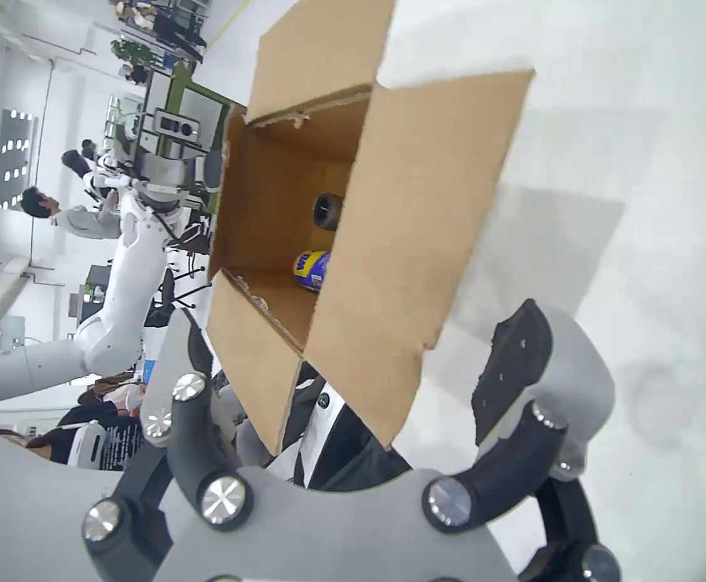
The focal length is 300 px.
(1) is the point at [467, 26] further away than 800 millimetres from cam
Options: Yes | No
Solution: No
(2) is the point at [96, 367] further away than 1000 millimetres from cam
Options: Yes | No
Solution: No
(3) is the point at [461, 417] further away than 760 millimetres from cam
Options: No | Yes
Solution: No
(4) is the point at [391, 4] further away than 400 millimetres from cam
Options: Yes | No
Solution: No
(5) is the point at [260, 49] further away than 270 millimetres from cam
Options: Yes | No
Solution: Yes
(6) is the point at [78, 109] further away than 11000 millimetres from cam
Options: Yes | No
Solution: No
